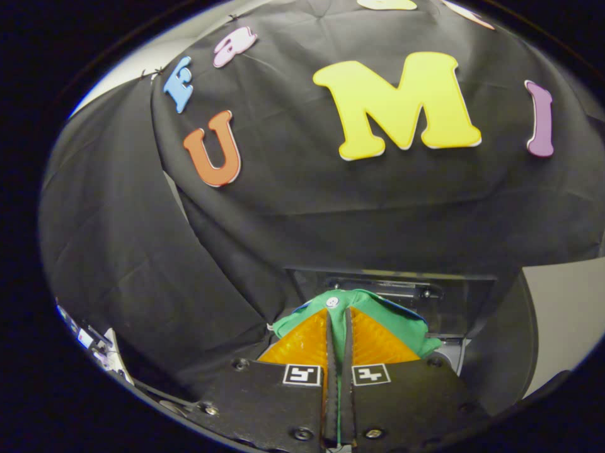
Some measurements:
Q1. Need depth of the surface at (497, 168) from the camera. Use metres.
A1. 0.327 metres.

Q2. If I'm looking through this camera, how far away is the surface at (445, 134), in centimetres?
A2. 34.2 centimetres.

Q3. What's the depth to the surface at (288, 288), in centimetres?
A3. 105.3 centimetres.

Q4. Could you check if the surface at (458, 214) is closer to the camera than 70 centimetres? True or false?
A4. True.

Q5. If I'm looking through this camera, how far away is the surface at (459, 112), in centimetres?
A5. 28.6 centimetres.

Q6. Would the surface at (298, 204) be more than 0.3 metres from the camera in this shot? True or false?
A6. True.

